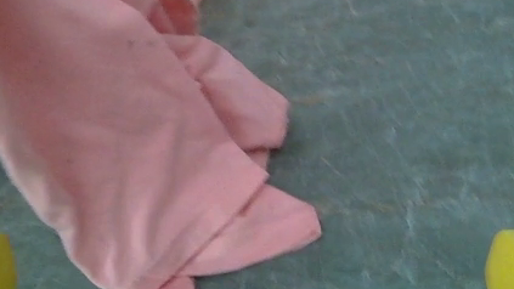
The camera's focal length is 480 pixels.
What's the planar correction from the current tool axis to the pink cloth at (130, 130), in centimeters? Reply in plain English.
To line the gripper up with the pink cloth at (130, 130) in its own frame, it should move 7.0 cm left and 8.1 cm down.
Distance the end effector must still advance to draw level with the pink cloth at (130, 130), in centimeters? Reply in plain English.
Ignoring sideways offset, the pink cloth at (130, 130) is ahead of the fingertips along the gripper's pointing direction by 17.1 cm.
